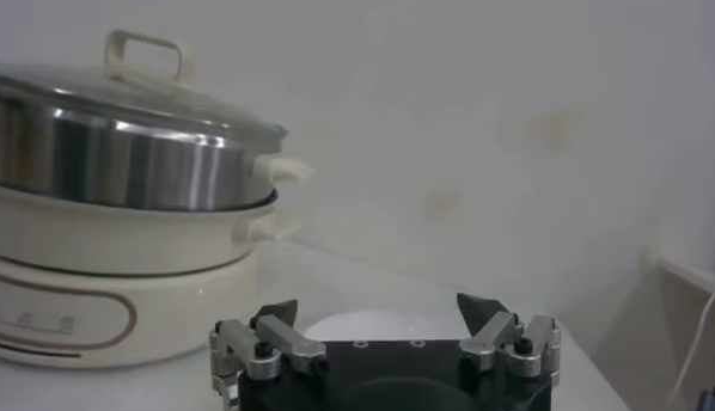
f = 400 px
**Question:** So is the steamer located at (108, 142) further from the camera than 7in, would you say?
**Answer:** yes

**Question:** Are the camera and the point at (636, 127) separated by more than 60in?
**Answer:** no

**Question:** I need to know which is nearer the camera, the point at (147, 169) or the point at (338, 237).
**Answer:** the point at (147, 169)

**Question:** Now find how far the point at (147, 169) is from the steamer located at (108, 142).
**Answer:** 1.2in

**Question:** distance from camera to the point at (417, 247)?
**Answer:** 28.8in

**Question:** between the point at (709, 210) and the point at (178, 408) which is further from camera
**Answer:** the point at (709, 210)

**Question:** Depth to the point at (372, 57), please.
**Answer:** 27.4in

